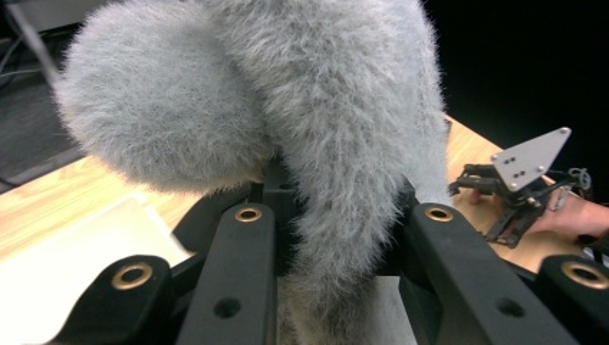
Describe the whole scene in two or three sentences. A grey, fluffy object that looks like part of a soft toy fills the middle of the view, between the black fingers of a gripper. Behind it is a light wooden surface with a pale flat panel on the left. On the right, a person's hand or arm can be seen by a dark mechanical device with a light grey plate.
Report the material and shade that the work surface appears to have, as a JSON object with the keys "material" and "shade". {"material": "wood", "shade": "light"}
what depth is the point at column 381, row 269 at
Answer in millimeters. 83 millimeters
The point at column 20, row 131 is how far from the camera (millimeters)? 1343 millimeters
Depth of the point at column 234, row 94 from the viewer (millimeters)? 88 millimeters
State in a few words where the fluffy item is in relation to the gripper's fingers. Between the gripper's fingers
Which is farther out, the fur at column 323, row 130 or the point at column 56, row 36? the point at column 56, row 36
